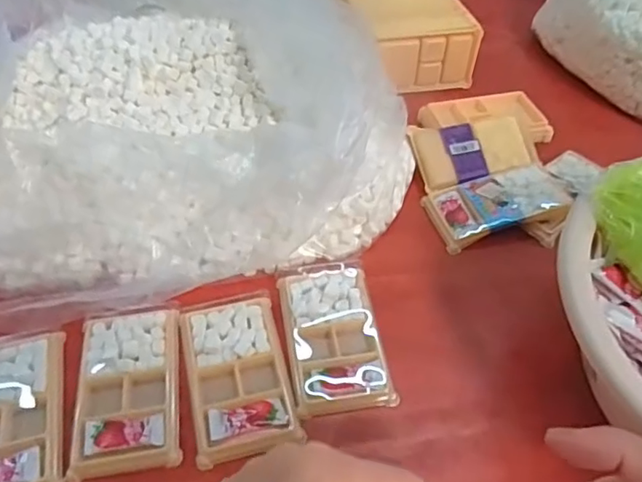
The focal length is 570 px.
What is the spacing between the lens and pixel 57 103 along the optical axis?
0.565 meters

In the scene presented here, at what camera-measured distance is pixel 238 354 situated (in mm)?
464

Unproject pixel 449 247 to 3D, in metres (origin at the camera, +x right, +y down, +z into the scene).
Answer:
(0.125, 0.006, 0.554)

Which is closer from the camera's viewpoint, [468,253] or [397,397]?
[397,397]

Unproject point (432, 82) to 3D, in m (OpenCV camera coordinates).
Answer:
(0.143, -0.204, 0.733)

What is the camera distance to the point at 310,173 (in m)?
0.480

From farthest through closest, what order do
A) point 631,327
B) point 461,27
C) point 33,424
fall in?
1. point 461,27
2. point 33,424
3. point 631,327

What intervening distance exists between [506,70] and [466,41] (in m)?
0.118

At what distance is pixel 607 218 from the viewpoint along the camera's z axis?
1.395ft

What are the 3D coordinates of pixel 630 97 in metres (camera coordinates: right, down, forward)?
(0.379, -0.176, 0.696)

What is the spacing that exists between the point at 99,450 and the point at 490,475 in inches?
11.16

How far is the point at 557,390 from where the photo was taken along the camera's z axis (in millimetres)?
449

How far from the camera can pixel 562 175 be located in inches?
24.12

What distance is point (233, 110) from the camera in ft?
2.008

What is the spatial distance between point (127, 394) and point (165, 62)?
0.348 metres

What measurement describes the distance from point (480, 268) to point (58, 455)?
0.391 meters

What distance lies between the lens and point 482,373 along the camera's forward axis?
0.471 m

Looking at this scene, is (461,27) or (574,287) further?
(461,27)

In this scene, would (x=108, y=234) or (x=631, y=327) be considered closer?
(x=631, y=327)

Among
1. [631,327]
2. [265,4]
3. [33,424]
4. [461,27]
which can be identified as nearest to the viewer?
[631,327]

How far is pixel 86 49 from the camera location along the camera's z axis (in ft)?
1.927

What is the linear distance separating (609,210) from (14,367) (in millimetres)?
480

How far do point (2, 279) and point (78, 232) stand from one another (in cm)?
7.6
